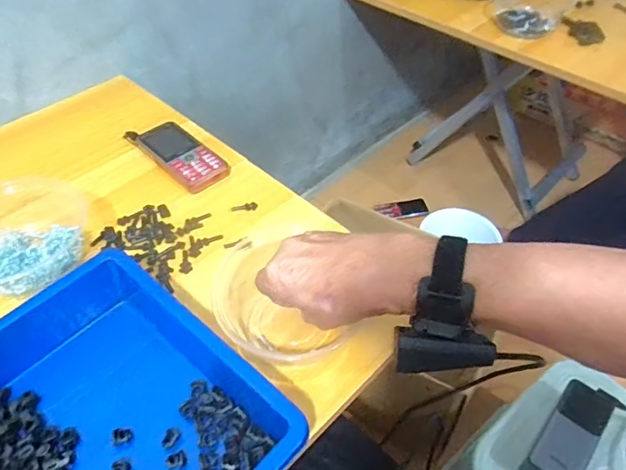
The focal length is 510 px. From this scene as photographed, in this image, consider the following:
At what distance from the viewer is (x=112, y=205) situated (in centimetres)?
58.4

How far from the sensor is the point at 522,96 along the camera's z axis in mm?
1506

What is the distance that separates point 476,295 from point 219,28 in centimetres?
71.5

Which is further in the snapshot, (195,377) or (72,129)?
(72,129)

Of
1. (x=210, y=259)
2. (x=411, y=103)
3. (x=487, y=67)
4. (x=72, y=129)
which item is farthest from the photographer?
(x=411, y=103)

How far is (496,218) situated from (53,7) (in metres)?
1.064

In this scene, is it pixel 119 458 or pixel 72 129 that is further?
pixel 72 129

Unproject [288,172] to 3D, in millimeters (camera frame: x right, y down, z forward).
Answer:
(-59, -149, 1198)

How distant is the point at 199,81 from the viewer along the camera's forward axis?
89.6 cm

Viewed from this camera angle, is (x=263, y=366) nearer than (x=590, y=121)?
Yes

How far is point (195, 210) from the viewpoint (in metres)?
0.580

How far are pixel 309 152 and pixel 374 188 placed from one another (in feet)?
0.744

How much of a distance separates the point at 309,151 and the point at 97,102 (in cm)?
57.8

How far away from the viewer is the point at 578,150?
52.81 inches

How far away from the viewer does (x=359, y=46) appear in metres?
1.163

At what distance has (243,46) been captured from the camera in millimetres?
917

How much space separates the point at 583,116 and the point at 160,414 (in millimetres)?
1513

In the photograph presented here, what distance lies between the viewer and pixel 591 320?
0.294m

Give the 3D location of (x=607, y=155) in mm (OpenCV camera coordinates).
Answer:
(866, -235, 1482)

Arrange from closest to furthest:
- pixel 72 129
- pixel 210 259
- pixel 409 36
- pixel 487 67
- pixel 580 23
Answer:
pixel 210 259 < pixel 72 129 < pixel 580 23 < pixel 487 67 < pixel 409 36

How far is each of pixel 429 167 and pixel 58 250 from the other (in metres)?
1.024

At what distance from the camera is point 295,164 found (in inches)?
47.66

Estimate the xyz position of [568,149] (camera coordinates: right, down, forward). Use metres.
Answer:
(0.691, -0.233, 1.362)
